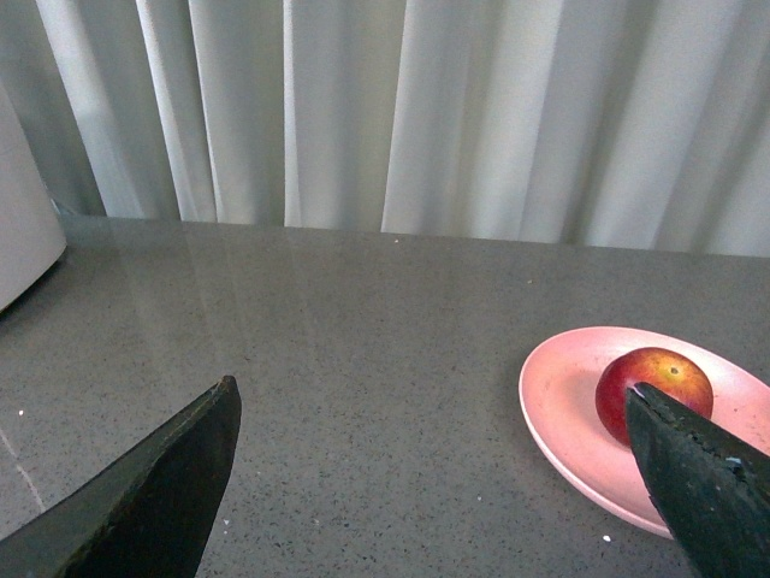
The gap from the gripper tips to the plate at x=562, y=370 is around 0.398 m.
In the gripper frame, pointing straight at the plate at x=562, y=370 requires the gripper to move down.
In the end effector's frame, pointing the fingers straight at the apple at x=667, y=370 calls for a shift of 0.207 m right and 0.161 m down.
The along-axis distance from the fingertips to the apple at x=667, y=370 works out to 0.208 m.
